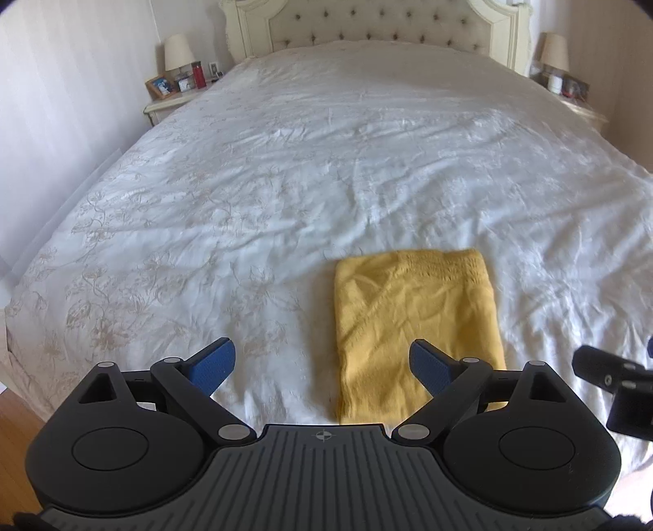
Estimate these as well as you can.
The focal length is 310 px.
**Question:** What is the distance between the camera and pixel [300, 61] (cm)? Number only.
**Answer:** 119.3

**Question:** What's the camera depth reading for the folded yellow garment seen at [416, 326] (cm)? Number only.
**Answer:** 33.3

**Question:** How much further from the camera does pixel [216, 30] appear to be than pixel [345, 188] (cm)? Number only.
**Answer:** 79.3

**Question:** What's the distance from my viewpoint to pixel [207, 304] (cm)? Number only.
**Answer:** 39.8

**Question:** I want the depth gap: how far behind pixel [539, 386] is pixel [111, 249] (cm)? Number only.
**Answer:** 39.0

**Question:** How far does the folded yellow garment seen at [416, 326] sit from pixel [216, 30] (cm)? Number only.
**Answer:** 201.8

